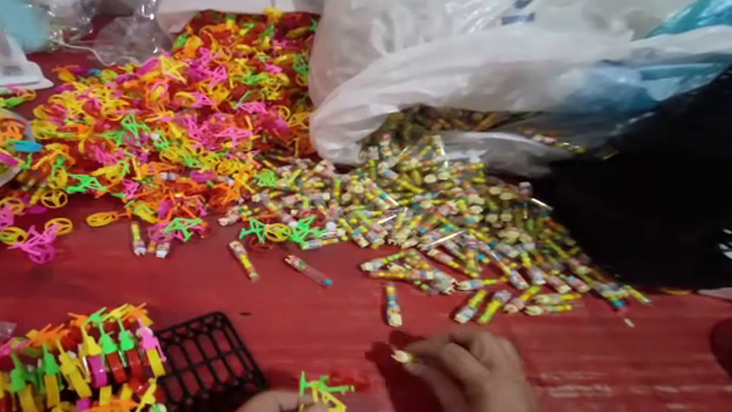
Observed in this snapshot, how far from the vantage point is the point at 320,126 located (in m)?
0.526

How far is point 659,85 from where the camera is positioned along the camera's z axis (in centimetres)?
56.4

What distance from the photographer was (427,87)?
18.62 inches

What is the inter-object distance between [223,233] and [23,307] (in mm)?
234

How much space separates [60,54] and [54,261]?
2.000 ft

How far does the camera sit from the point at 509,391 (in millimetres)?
341

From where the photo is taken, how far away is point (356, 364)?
40.5 centimetres

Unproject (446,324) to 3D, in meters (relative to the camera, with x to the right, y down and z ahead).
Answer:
(0.074, 0.162, 0.469)

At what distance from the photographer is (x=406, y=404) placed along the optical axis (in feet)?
1.300

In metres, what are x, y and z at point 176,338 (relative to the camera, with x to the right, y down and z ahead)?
(-0.177, 0.169, 0.361)

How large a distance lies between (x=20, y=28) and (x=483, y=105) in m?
0.728

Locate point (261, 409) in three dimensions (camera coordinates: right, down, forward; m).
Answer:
(-0.074, 0.193, 0.286)

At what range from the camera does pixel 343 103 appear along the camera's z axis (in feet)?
1.606

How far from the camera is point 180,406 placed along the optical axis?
0.317m

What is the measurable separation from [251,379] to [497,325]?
271mm

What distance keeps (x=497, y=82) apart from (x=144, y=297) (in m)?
0.457

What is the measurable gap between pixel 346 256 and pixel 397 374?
0.166 meters

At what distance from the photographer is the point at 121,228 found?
0.431m
